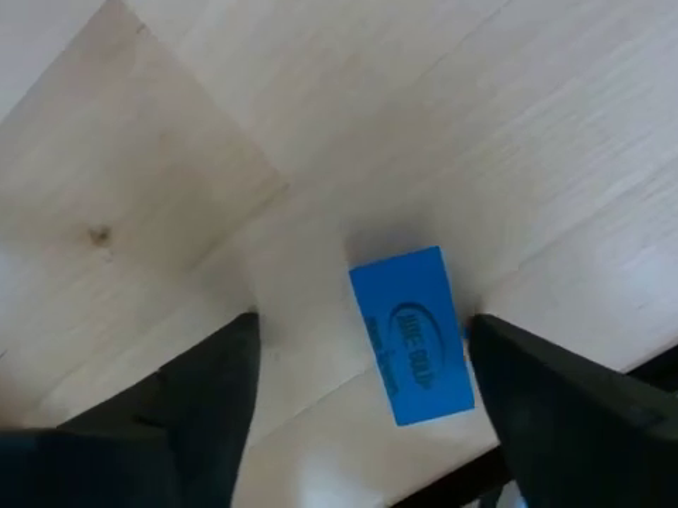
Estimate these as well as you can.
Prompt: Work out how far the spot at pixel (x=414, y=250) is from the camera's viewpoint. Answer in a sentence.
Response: It's 4.1 in away.

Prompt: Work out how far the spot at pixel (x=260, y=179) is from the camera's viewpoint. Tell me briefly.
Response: 3.9 in.

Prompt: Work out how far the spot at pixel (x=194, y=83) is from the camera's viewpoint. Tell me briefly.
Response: Maybe 3.6 in.

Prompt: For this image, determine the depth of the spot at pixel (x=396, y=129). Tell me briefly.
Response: About 3.8 in from the camera.

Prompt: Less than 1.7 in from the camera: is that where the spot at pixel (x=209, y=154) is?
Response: no

